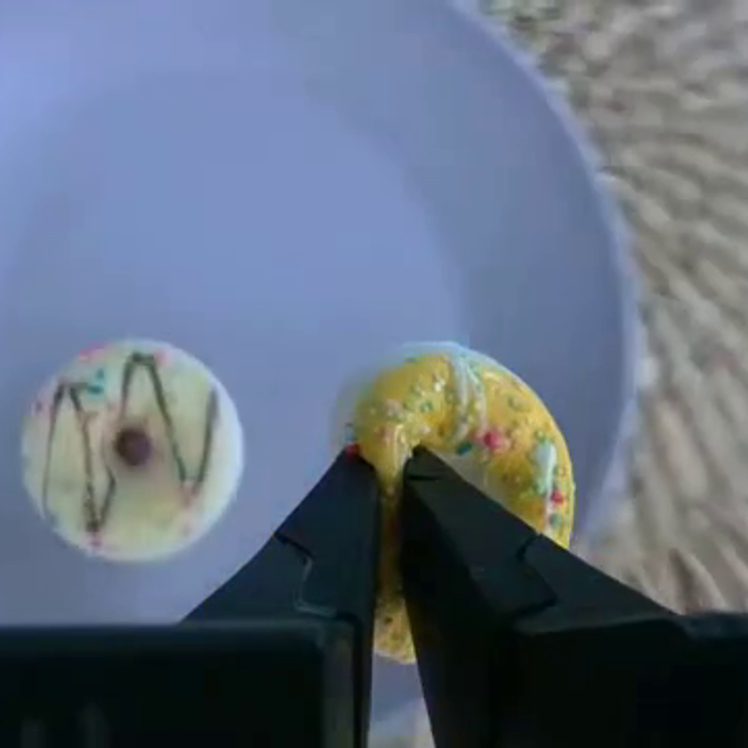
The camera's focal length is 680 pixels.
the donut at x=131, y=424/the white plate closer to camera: the donut
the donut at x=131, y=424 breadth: 47 millimetres
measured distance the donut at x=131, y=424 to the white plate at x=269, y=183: 76 millimetres
